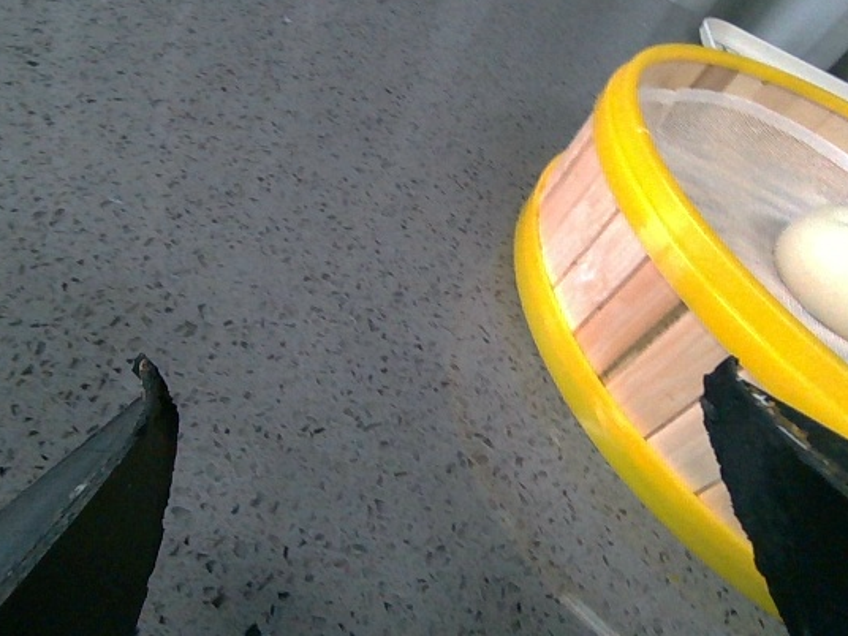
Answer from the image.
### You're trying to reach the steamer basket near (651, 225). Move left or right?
Right

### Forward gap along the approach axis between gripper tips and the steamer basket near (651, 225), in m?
0.073 metres

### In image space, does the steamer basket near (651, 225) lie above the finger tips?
Yes

